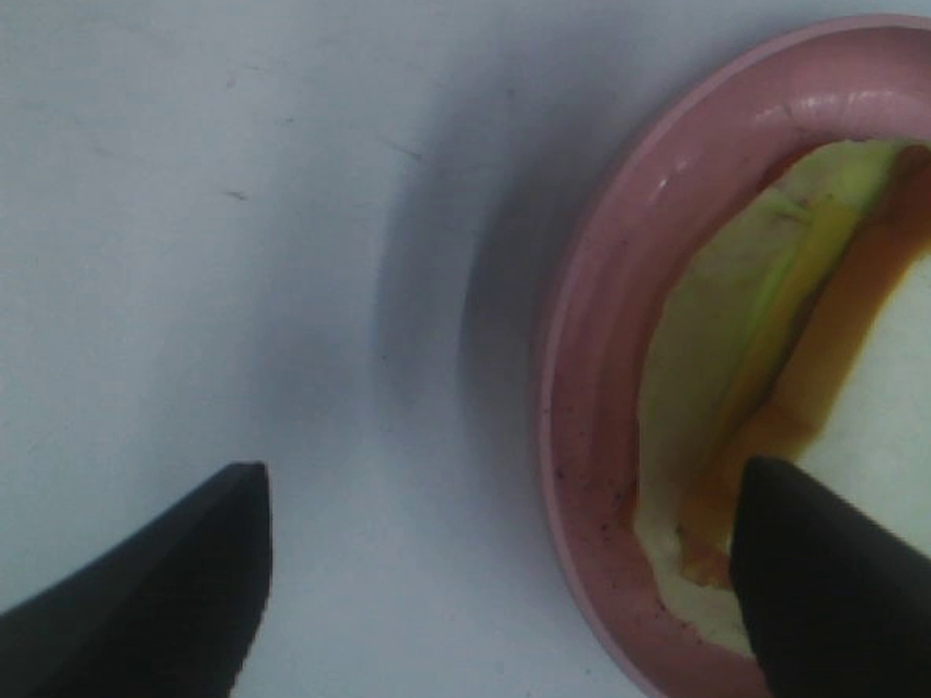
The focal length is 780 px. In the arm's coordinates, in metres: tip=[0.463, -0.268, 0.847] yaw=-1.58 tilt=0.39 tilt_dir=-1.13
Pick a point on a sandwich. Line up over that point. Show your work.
Sandwich: pixel (930, 361)
Spot straight below the gripper: (371, 366)
Error right in the image ~ 0.130 m
Error up in the image ~ 0.003 m
Image right, in the arm's axes = (cos(yaw), sin(yaw)) = (cos(-1.58), sin(-1.58)) = (-0.009, -1.000)
Image up, in the arm's axes = (-sin(yaw), cos(yaw)) = (1.000, -0.009)
Move = error right * image right + error up * image up = 0.130 * (-0.009, -1.000) + 0.003 * (1.000, -0.009) = (0.002, -0.130) m
Goal = tip + move = (0.463, -0.268) + (0.002, -0.130) = (0.465, -0.398) m
Distance to move = sqrt(0.002**2 + (-0.130)**2) = 0.130 m
Lined up already (within 0.02 m)? 0.130 >= 0.02, so no
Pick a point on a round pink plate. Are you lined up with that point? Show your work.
Round pink plate: pixel (607, 297)
Spot straight below the gripper: (371, 366)
Error right in the image ~ 0.064 m
Error up in the image ~ 0.017 m
Image right, in the arm's axes = (cos(yaw), sin(yaw)) = (cos(-1.58), sin(-1.58)) = (-0.009, -1.000)
Image up, in the arm's axes = (-sin(yaw), cos(yaw)) = (1.000, -0.009)
Move = error right * image right + error up * image up = 0.064 * (-0.009, -1.000) + 0.017 * (1.000, -0.009) = (0.016, -0.064) m
Goal = tip + move = (0.463, -0.268) + (0.016, -0.064) = (0.479, -0.332) m
Distance to move = sqrt(0.016**2 + (-0.064)**2) = 0.066 m
Lined up (within 0.02 m)? 0.066 >= 0.02, so no
